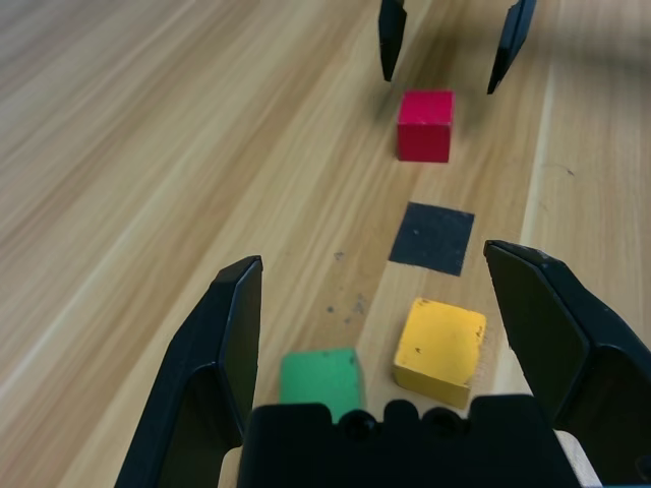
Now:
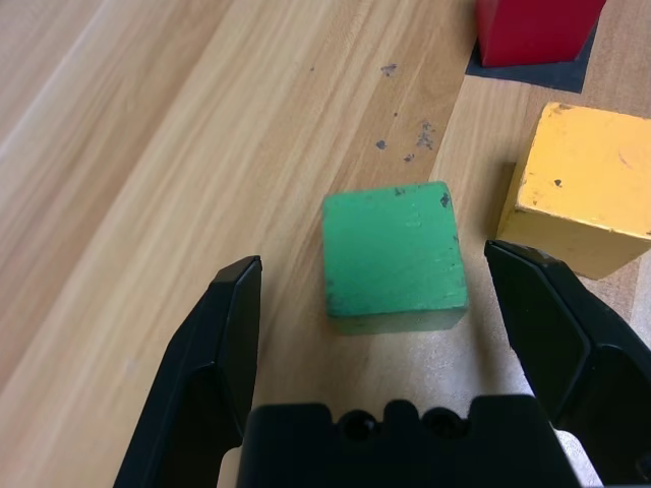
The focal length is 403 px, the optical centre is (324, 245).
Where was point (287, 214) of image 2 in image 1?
[265, 357]
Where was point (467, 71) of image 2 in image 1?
[389, 258]
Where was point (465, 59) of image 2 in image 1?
[388, 250]
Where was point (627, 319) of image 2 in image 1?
hidden
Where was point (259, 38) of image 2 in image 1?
[256, 229]
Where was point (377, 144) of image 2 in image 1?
[328, 309]
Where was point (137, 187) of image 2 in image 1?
[167, 335]
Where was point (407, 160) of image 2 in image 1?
[347, 321]
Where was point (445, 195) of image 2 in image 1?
[351, 357]
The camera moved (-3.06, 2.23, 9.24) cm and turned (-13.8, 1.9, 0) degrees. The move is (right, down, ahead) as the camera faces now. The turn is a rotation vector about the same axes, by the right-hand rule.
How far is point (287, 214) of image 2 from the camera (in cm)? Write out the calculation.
Match in image 1: (265, 357)
Lens distortion: small
With the camera's turn undone = (265, 357) rotated by (13.8, -1.9, 0) degrees = (254, 257)
Shift in y = 257 − 214 = 43 px
Pixels from centre = 257 − 245 = 12 px
Depth = (focal length × move down − pixels from centre × move ahead) ÷ shift = (403 × 2.23 − 12 × 9.24) ÷ 43 = (898.69 − 110.88) ÷ 43 = 787.81 ÷ 43 = 18.3 cm
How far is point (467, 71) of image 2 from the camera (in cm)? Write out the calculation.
Match in image 1: (389, 258)
Lens distortion: small
With the camera's turn undone = (389, 258) rotated by (13.8, -1.9, 0) degrees = (377, 160)
Shift in x = 377 − 467 = -90 px
Pixels from centre = 377 − 324 = 53 px
Depth = (focal length × move right − pixels from centre × move ahead) ÷ shift = (403 × (-3.06) − 53 × 9.24) ÷ (-90) = (-1233.18 − 489.72) ÷ (-90) = -1722.9 ÷ (-90) = 19.1 cm
